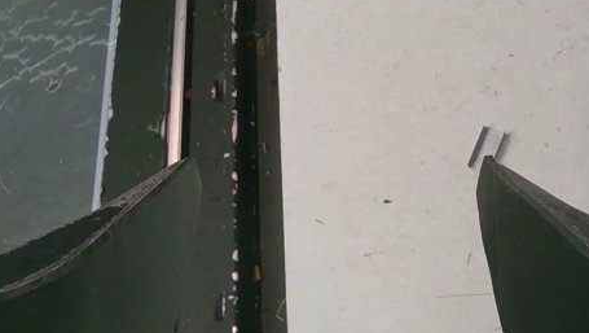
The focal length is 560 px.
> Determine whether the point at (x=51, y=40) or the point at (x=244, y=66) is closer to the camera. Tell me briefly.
The point at (x=244, y=66), it seems.
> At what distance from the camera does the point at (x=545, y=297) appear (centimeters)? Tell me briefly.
9.9cm, roughly.
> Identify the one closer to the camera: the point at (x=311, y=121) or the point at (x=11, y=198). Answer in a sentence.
It looks like the point at (x=311, y=121) is nearer.
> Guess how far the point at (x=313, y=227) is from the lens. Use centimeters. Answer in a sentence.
It's roughly 35.5cm from the lens.
